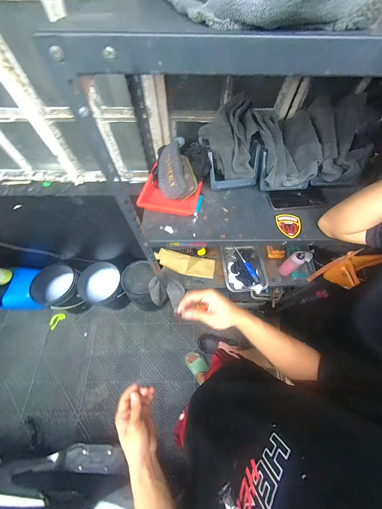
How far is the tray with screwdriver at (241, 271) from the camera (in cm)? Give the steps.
Opposite edges: (223, 270), (265, 270)
Physical span across the view ≈ 19.8 cm
Apparent span = 265 - 223 = 42 px
Focal length ≈ 180 px
Distance = focal length × physical span / apparent span = 180 × 19.8 / 42 = 84.9 cm
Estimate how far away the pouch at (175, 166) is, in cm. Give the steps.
Opposite edges: (175, 140), (175, 200)
Physical span across the view ≈ 17.4 cm
Apparent span = 200 - 140 = 60 px
Distance = focal length × physical span / apparent span = 180 × 17.4 / 60 = 52.2 cm
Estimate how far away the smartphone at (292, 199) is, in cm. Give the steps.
Opposite edges: (269, 201), (324, 195)
Physical span across the view ≈ 16.3 cm
Apparent span = √((324 - 269)² + (201 - 195)²) = 55 px
Distance = focal length × physical span / apparent span = 180 × 16.3 / 55 = 53.3 cm
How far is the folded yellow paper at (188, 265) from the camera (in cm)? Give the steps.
Opposite edges: (154, 255), (215, 269)
Physical span across the view ≈ 29.1 cm
Apparent span = √((215 - 154)² + (269 - 255)²) = 63 px
Distance = focal length × physical span / apparent span = 180 × 29.1 / 63 = 83.1 cm
